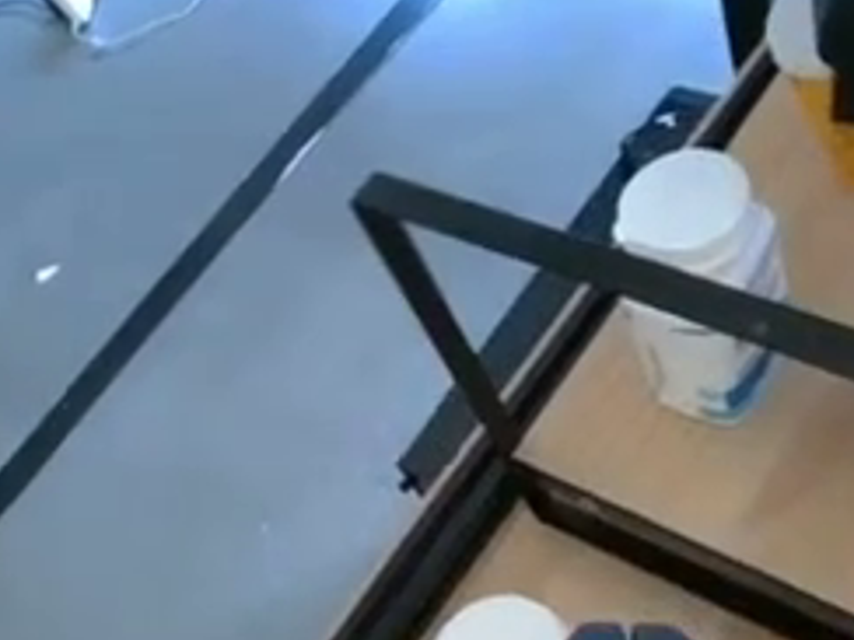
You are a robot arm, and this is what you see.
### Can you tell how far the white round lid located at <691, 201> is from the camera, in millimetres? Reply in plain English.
In camera coordinates, the white round lid located at <691, 201> has a depth of 321 millimetres.

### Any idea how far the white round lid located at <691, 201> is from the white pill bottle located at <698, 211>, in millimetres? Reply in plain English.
The actual distance between the white round lid located at <691, 201> and the white pill bottle located at <698, 211> is close to 5 millimetres.

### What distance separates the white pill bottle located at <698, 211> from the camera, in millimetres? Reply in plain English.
The white pill bottle located at <698, 211> appears at a camera distance of 319 millimetres.

